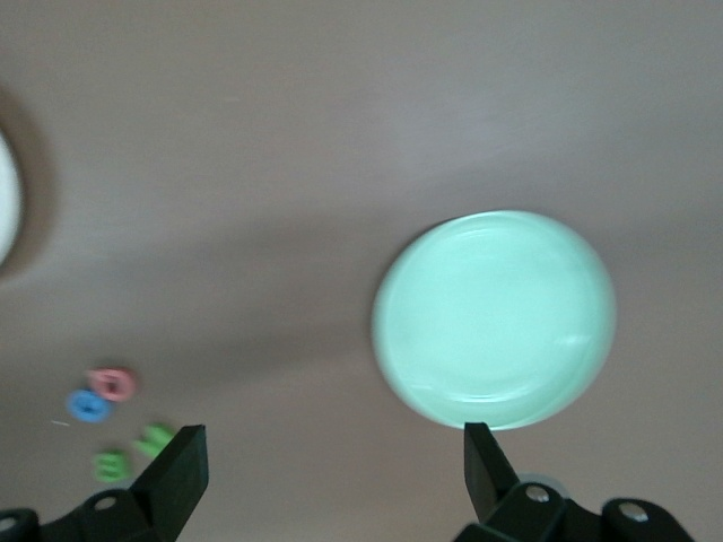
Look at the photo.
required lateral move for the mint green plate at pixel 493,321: Right.
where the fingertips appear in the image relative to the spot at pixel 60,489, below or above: Above.
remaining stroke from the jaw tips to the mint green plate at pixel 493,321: 23 cm.
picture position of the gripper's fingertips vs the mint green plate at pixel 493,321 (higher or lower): Lower.
